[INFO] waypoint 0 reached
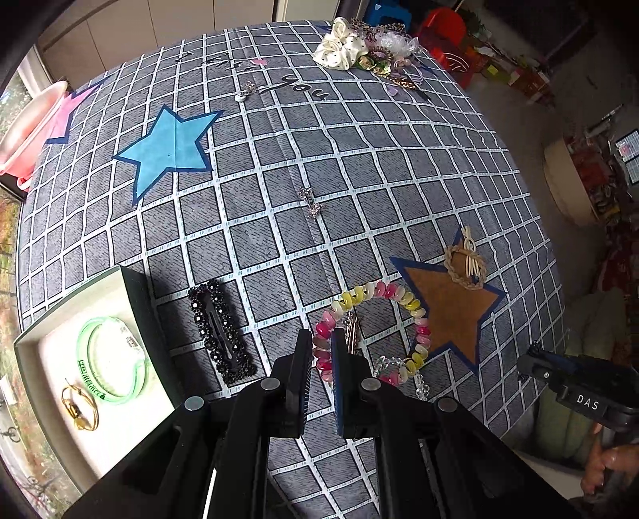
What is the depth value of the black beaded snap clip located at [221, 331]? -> roughly 17.4 cm
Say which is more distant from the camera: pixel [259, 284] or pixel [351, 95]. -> pixel [351, 95]
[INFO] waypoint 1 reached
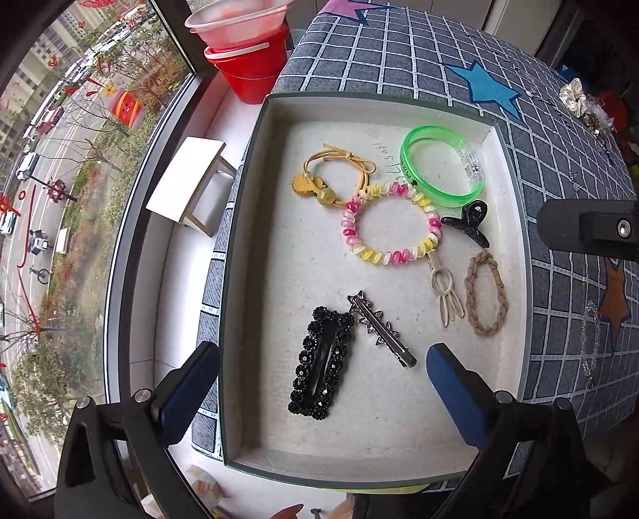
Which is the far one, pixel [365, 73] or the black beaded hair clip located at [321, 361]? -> pixel [365, 73]
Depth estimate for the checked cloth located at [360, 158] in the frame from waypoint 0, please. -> roughly 23.3 cm
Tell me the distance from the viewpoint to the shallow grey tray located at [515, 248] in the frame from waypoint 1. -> roughly 15.2 cm
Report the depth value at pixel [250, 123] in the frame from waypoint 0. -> roughly 21.7 cm
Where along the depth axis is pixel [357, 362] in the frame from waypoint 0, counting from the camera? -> roughly 9.4 cm
